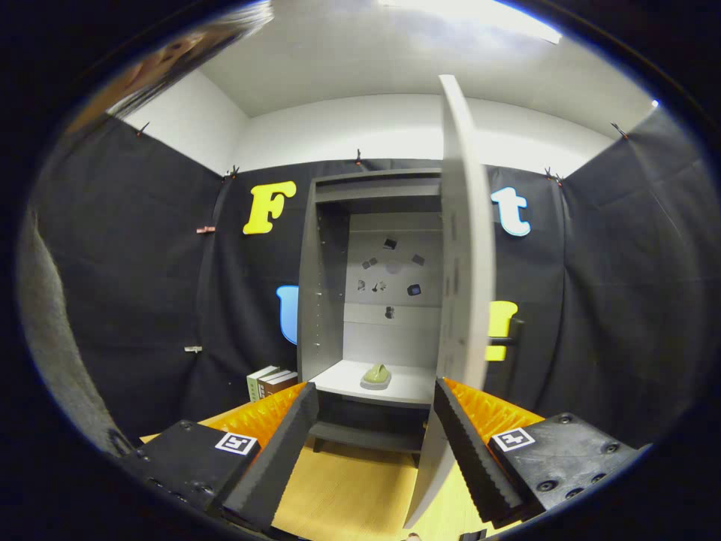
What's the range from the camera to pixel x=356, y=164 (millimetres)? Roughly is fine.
1118 millimetres
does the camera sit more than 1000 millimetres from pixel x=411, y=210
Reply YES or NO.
NO
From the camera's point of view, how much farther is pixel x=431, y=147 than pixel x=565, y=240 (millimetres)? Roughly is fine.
258 millimetres
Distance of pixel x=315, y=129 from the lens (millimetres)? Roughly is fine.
1337 millimetres
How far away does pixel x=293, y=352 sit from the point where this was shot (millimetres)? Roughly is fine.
1085 millimetres
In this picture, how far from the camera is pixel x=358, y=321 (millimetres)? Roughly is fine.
864 millimetres
